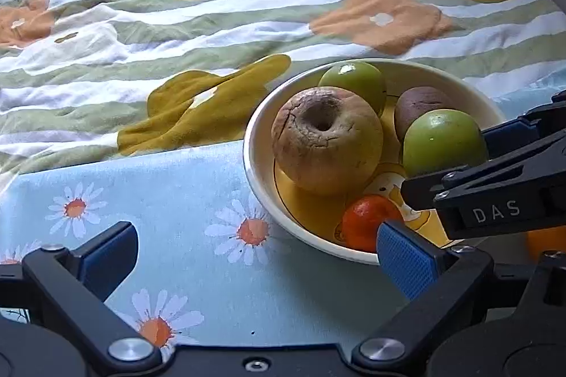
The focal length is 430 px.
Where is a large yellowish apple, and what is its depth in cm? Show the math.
Position in the image: (328, 135)
Endpoints: (272, 141), (382, 141)
Apparent size = 382 - 272 = 110 px
Physical size ≈ 7.1 cm
Depth = focal length · physical size / apparent size = 430 · 7.1 / 110 = 27.8 cm
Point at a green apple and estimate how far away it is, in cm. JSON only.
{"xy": [442, 140], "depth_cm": 21.1}
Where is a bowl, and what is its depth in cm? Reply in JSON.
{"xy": [315, 212], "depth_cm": 27.9}
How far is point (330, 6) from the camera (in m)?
0.90
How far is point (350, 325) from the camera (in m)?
0.23
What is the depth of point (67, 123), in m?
0.72
